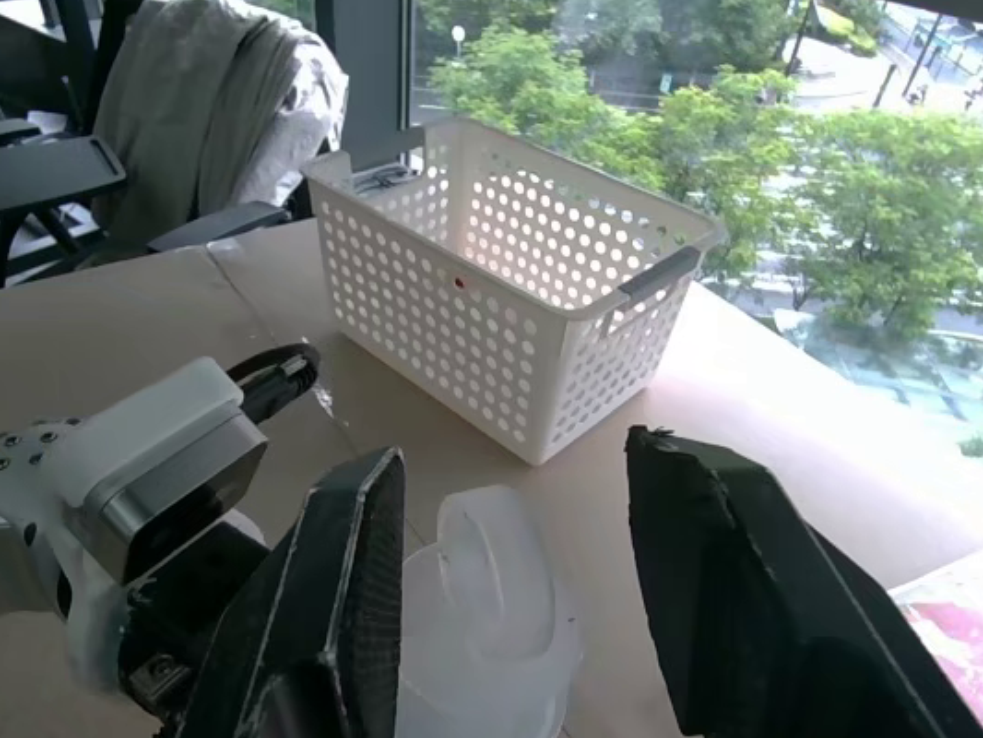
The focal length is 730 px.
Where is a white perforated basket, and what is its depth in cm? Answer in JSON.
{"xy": [528, 329], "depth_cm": 42.0}
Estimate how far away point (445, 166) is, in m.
0.583
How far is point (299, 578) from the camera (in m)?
0.067
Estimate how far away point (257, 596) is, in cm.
6.6
